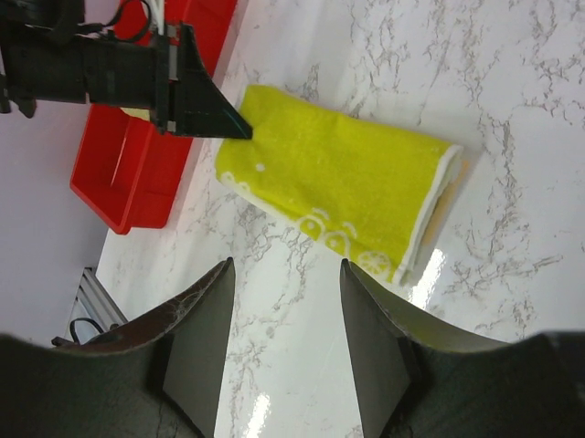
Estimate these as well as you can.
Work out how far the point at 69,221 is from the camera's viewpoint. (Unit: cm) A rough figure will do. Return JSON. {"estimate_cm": 76}
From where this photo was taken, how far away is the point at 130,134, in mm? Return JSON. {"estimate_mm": 738}
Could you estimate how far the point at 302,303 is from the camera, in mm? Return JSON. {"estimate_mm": 390}
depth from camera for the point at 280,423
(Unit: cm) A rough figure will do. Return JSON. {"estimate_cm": 39}
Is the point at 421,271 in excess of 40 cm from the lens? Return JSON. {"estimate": false}
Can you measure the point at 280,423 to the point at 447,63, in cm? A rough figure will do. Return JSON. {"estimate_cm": 40}
